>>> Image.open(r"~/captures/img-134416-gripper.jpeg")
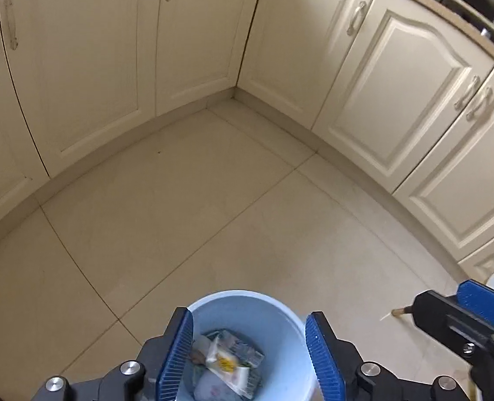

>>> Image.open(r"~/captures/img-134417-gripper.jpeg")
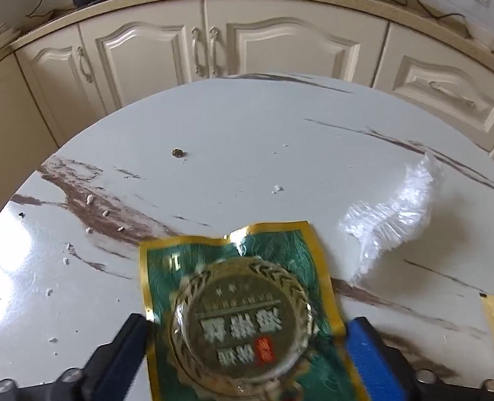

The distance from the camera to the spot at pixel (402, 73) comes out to 50.1 centimetres.
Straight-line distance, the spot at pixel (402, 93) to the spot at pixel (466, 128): 19.8 centimetres.
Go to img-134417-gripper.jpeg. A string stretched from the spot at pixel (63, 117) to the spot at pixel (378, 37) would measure 107.1 centimetres.
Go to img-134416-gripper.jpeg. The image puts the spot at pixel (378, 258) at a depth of 86.4 centimetres.
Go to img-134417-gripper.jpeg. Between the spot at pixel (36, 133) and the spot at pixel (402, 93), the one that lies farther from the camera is the spot at pixel (36, 133).
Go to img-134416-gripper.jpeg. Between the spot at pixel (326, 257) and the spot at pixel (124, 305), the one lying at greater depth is the spot at pixel (326, 257).
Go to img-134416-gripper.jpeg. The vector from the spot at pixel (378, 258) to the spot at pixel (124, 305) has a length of 81.3 centimetres.
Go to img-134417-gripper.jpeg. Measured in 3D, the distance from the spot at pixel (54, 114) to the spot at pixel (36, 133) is 14.9 centimetres.
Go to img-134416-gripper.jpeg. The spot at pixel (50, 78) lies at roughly 51.1 centimetres from the camera.
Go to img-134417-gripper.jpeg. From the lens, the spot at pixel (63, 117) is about 87.8 centimetres away.
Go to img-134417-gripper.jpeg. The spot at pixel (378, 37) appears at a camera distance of 46.1 centimetres.
